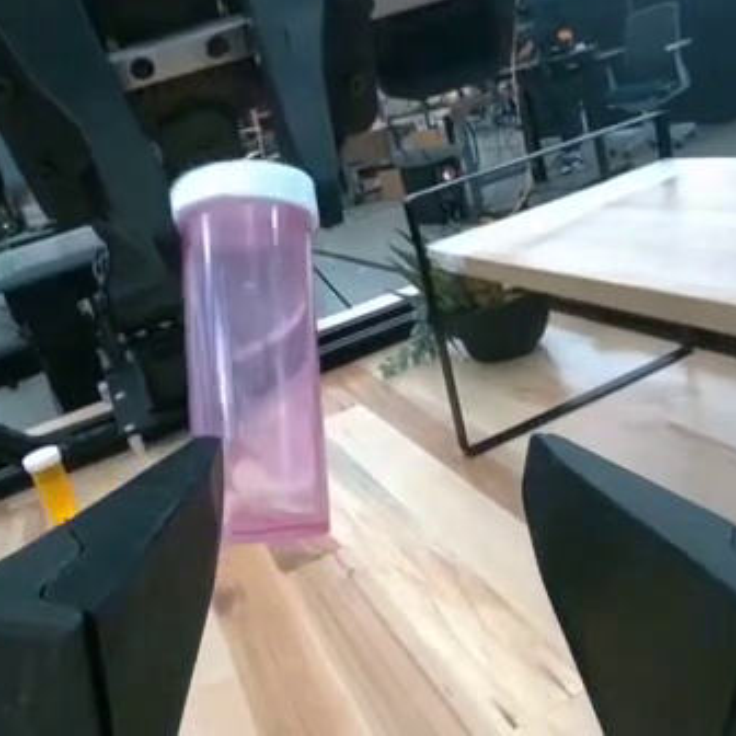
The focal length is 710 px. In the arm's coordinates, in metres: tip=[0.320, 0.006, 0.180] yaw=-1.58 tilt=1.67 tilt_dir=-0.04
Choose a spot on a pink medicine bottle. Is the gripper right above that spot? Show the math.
Pink medicine bottle: pixel (255, 353)
Spot straight below the gripper: below the picture
Gap right in the picture ≈ -0.014 m
Gap up in the picture ≈ 0.010 m
Picture right, in the arm's axes = (cos(yaw), sin(yaw)) = (cos(-1.58), sin(-1.58)) = (-0.009, -1.000)
Picture up, in the arm's axes = (-sin(yaw), cos(yaw)) = (1.000, -0.009)
Move = gap right × picture right + gap up × picture up = -0.014 × (-0.009, -1.000) + 0.010 × (1.000, -0.009) = (0.010, 0.014) m
Target = tip + move = (0.320, 0.006) + (0.010, 0.014) = (0.330, 0.020) m
Distance to move = √(0.010² + 0.014²) = 0.017 m
Lined up (within 0.02 m)? 0.017 < 0.02, so yes
